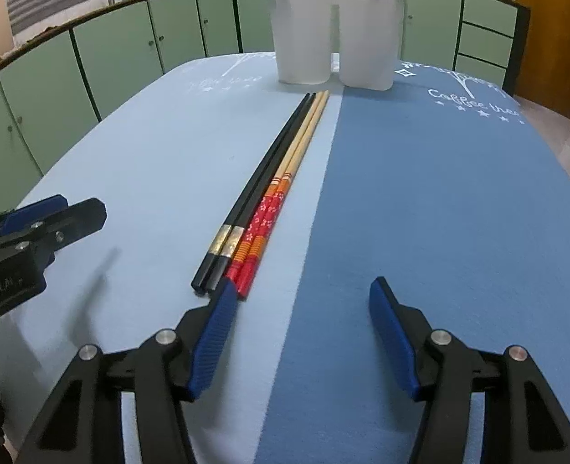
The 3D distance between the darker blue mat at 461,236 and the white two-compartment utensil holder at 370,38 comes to 22.8 cm.
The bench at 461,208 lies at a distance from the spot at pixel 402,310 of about 10.5 cm.
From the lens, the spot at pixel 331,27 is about 24.0 cm away.
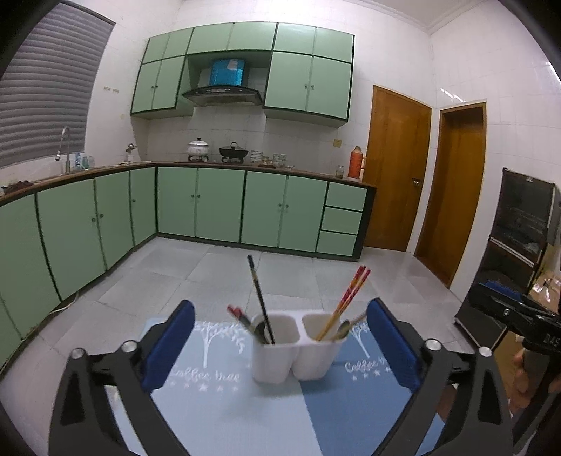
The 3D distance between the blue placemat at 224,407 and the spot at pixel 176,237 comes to 206.1 cm.
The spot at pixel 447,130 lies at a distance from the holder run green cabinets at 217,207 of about 288.5 cm.
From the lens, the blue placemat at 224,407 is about 26.1 cm away.
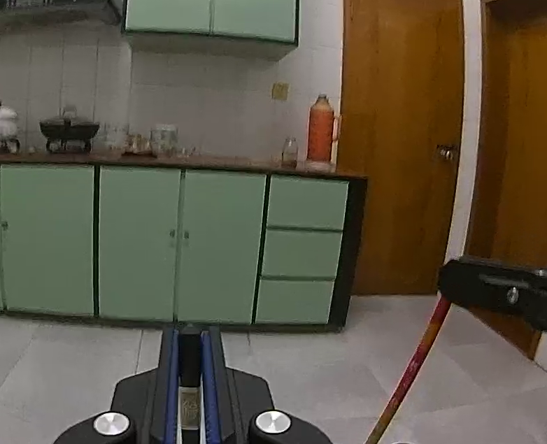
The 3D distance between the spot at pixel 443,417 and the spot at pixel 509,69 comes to 212.6 cm.
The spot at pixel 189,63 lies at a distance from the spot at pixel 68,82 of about 66.8 cm.
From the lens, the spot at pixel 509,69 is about 236.2 cm away.
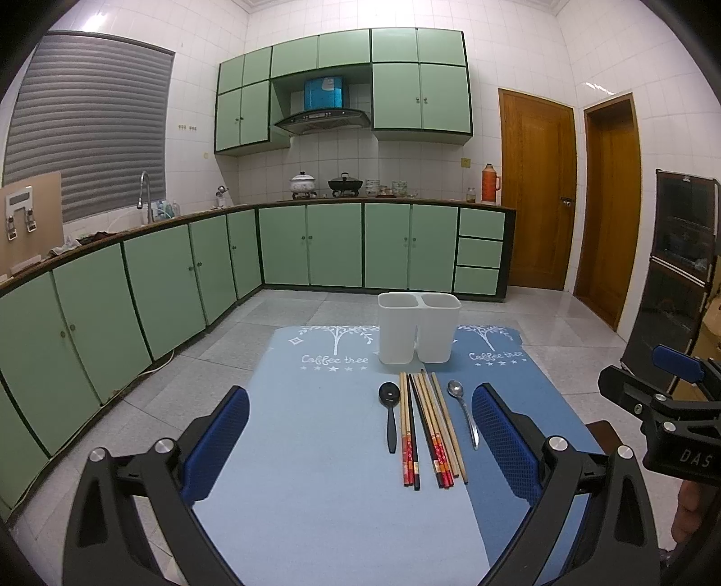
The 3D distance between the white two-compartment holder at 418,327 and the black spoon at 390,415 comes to 17.6 cm.
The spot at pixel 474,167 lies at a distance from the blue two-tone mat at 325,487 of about 264.4 cm.
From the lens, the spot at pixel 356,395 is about 44.3 cm away.
